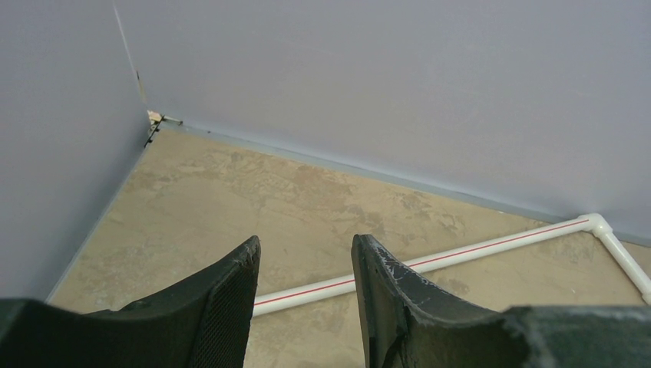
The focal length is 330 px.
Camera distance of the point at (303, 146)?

Close to 64.2 centimeters.

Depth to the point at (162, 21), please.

I'd estimate 47.2 centimeters.

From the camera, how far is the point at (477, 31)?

The depth is 41.5 centimeters.

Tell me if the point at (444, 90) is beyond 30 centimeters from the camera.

Yes

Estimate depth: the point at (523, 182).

Maybe 63.4 centimeters.

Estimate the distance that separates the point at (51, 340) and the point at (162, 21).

55.0 centimeters or so.

